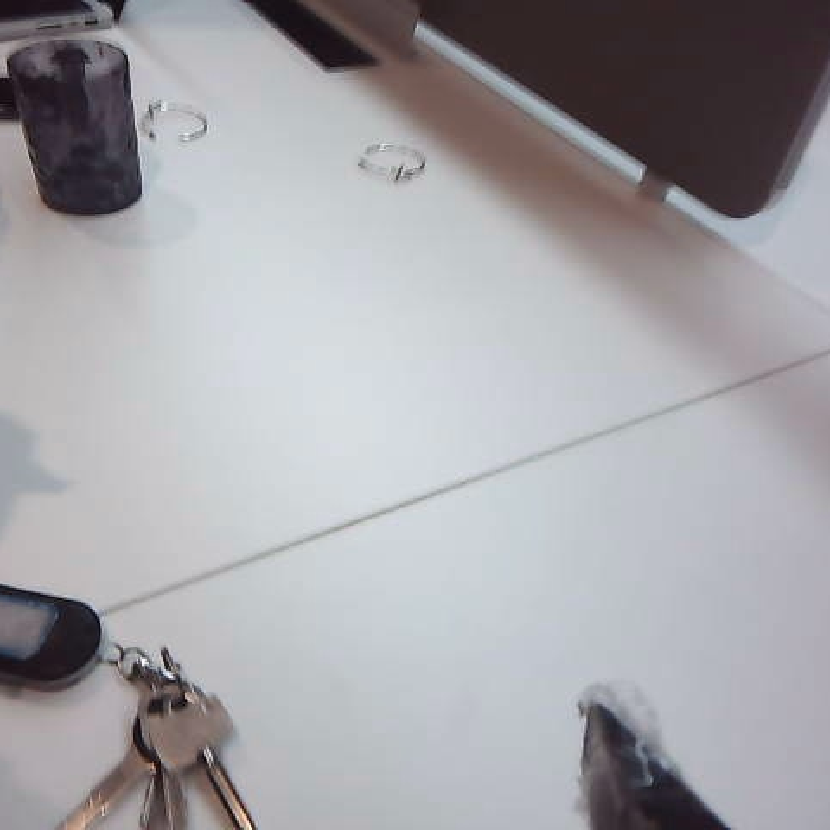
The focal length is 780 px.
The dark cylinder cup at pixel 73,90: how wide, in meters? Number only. 0.073
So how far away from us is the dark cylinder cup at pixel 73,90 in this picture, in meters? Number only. 0.501
